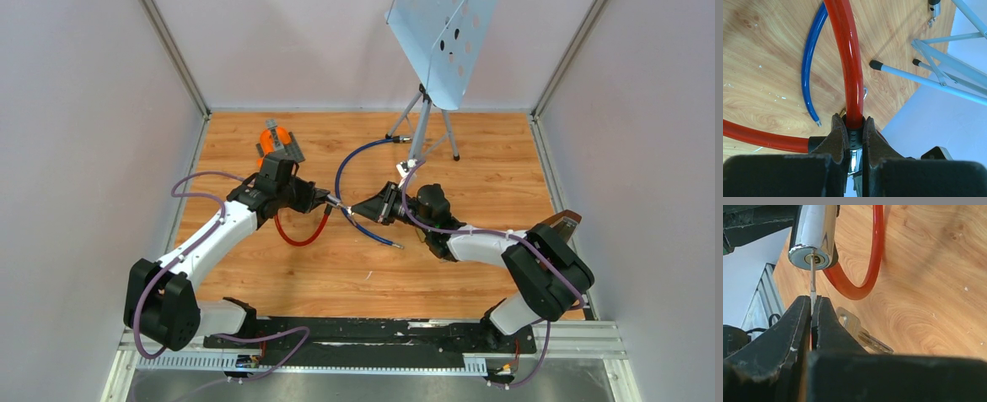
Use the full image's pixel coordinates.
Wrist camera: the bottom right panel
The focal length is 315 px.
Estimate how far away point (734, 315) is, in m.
0.805
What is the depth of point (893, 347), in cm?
32.6
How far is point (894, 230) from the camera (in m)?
0.370
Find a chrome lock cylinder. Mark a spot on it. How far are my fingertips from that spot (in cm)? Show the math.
Where the fingertips would meet: at (808, 303), depth ~ 14.9 cm
Chrome lock cylinder: at (813, 231), depth ~ 17.0 cm
Ahead = object depth - fingertip depth = 17.0 - 14.9 = 2.1 cm
Right of the fingertips ~ 0.2 cm
Down from the fingertips ~ -3.7 cm
Total distance = sqrt(ahead**2 + right**2 + down**2) = sqrt(2.1**2 + 0.2**2 + (-3.7)**2) = 4.3 cm
